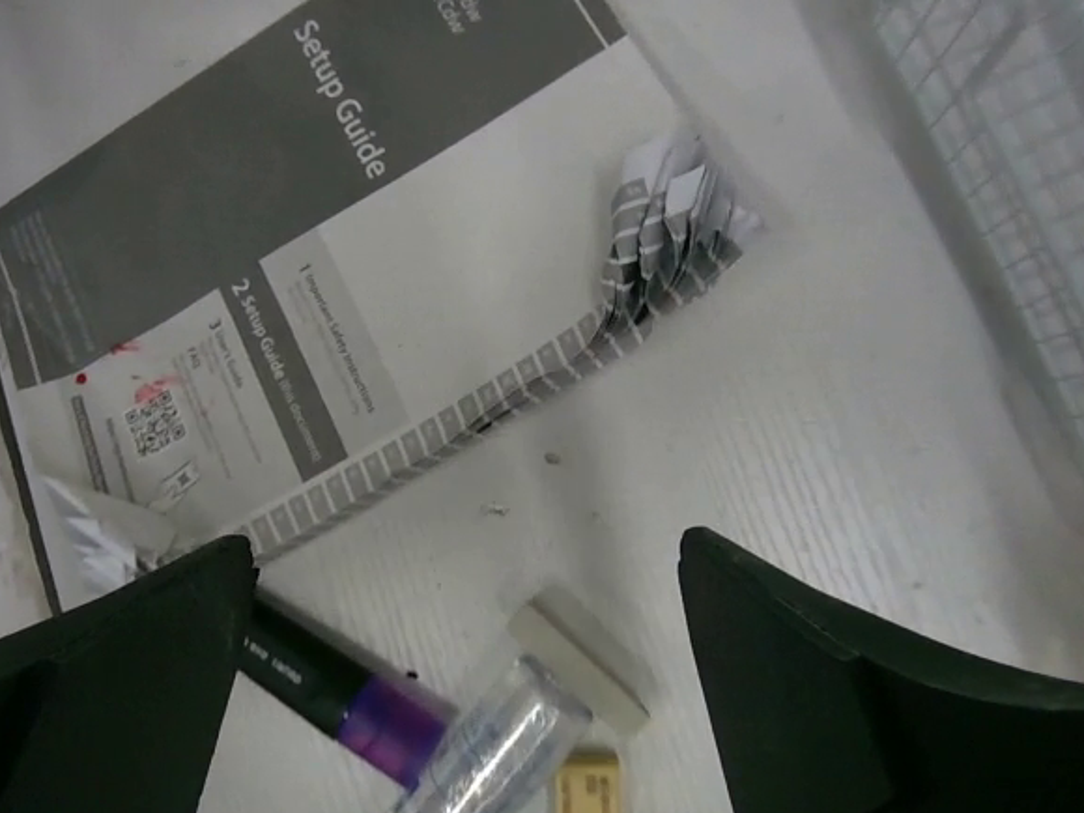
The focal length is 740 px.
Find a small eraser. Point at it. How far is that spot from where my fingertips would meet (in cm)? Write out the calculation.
Where the fingertips would meet: at (465, 549), depth ≈ 14.9 cm
Small eraser: at (589, 812), depth ≈ 24.1 cm
Forward = object depth − fingertip depth = 24.1 − 14.9 = 9.2 cm
Right of the fingertips ≈ 3.7 cm
Down from the fingertips ≈ 9.8 cm
Total distance = √(forward² + right² + down²) = √(9.2² + 3.7² + 9.8²) = 13.9 cm
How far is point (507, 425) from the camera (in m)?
0.265
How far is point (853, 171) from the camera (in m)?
0.247
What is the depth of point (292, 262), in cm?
26.6
